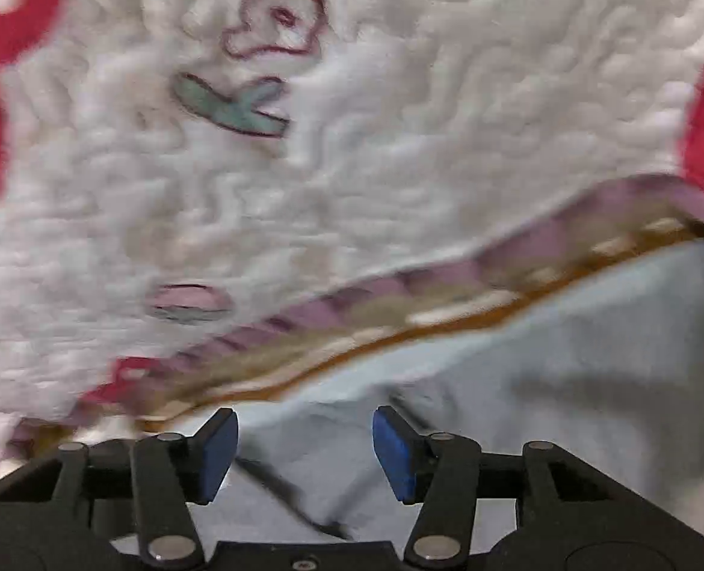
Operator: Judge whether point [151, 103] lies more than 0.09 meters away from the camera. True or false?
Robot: True
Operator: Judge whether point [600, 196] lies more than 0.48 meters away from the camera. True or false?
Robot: False
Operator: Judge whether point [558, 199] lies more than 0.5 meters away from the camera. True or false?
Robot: False
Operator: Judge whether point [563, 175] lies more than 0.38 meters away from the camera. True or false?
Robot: False
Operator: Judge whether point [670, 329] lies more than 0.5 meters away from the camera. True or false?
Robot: False
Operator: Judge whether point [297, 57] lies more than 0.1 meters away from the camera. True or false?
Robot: True
